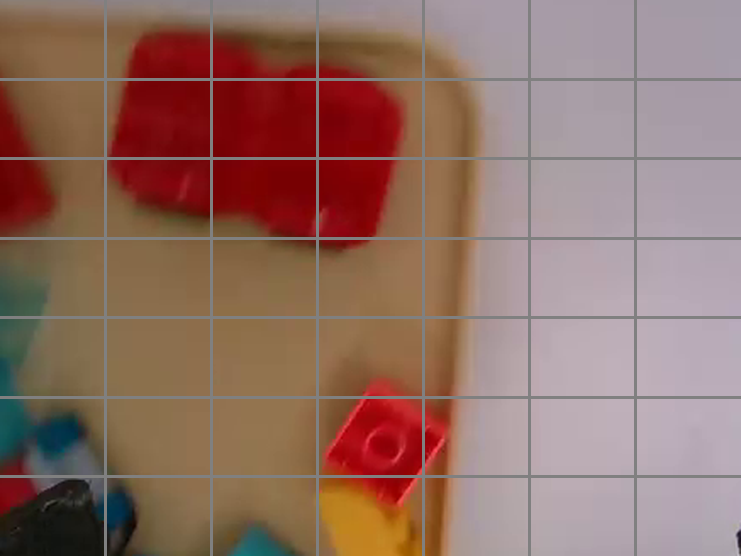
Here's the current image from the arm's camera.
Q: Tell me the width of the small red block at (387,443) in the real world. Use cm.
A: About 3.3 centimeters.
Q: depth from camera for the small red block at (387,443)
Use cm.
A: It's roughly 23.1 centimeters from the lens.
